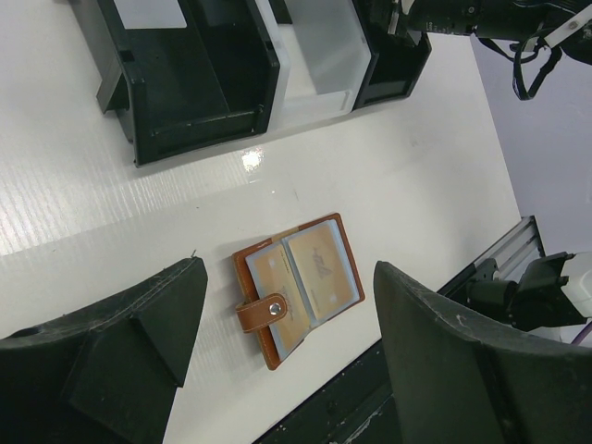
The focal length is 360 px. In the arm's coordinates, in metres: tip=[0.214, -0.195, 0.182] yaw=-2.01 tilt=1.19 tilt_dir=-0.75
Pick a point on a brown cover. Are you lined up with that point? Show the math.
Brown cover: pixel (239, 258)
Going straight down, the gripper lands at: (162, 278)
Error right in the image ≈ 0.054 m
Error up in the image ≈ 0.017 m
Image right, in the arm's axes = (cos(yaw), sin(yaw)) = (cos(-2.01), sin(-2.01)) = (-0.425, -0.905)
Image up, in the arm's axes = (-sin(yaw), cos(yaw)) = (0.905, -0.425)
Move = error right * image right + error up * image up = 0.054 * (-0.425, -0.905) + 0.017 * (0.905, -0.425) = (-0.008, -0.056) m
New position = tip + move = (0.214, -0.195) + (-0.008, -0.056) = (0.206, -0.251) m
Distance to move = sqrt((-0.008)^2 + (-0.056)^2) = 0.057 m
Lined up (within 0.02 m)? 0.057 >= 0.02, so no
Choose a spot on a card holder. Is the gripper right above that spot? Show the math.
Card holder: pixel (260, 314)
Going straight down, the gripper lands at: (162, 278)
Error right in the image ≈ 0.066 m
Error up in the image ≈ -0.027 m
Image right, in the arm's axes = (cos(yaw), sin(yaw)) = (cos(-2.01), sin(-2.01)) = (-0.425, -0.905)
Image up, in the arm's axes = (-sin(yaw), cos(yaw)) = (0.905, -0.425)
Move = error right * image right + error up * image up = 0.066 * (-0.425, -0.905) + (-0.027) * (0.905, -0.425) = (-0.052, -0.048) m
New position = tip + move = (0.214, -0.195) + (-0.052, -0.048) = (0.162, -0.243) m
Distance to move = sqrt((-0.052)^2 + (-0.048)^2) = 0.071 m
Lined up (within 0.02 m)? 0.071 >= 0.02, so no
